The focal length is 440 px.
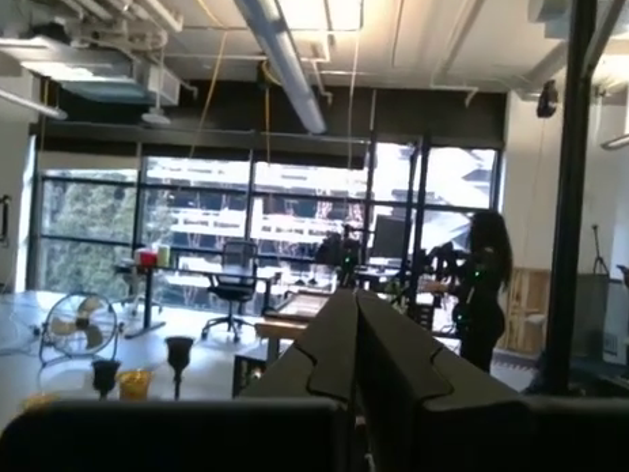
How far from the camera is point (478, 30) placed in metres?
4.000

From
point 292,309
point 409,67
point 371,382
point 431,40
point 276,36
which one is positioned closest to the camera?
point 371,382

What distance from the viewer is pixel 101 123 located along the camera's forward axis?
19.043 ft

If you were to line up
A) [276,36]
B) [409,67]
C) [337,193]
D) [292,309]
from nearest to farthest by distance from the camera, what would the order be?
[292,309] → [276,36] → [409,67] → [337,193]

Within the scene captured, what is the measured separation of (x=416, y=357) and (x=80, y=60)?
5.580m

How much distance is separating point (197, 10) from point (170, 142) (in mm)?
1948

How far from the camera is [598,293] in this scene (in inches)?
148.73

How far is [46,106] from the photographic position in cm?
566.4

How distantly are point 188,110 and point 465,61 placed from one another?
339.4 cm

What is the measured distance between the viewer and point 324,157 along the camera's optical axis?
17.677 feet

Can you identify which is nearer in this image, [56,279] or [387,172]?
[387,172]

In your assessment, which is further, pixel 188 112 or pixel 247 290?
pixel 188 112

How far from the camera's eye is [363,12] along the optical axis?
3.851 m

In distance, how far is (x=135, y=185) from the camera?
5.661 meters

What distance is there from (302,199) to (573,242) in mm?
4550

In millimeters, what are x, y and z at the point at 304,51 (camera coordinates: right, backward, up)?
(-100, -4600, 1935)

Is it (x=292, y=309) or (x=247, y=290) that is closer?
(x=292, y=309)

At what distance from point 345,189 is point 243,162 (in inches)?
52.38

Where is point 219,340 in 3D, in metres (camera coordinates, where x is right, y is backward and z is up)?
(-1.067, -4.932, -1.173)

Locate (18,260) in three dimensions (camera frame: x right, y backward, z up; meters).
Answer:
(-3.809, -5.617, -0.314)

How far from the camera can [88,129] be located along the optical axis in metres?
5.814

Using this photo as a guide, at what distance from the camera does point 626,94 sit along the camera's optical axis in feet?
14.859

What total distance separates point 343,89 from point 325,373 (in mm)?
5715
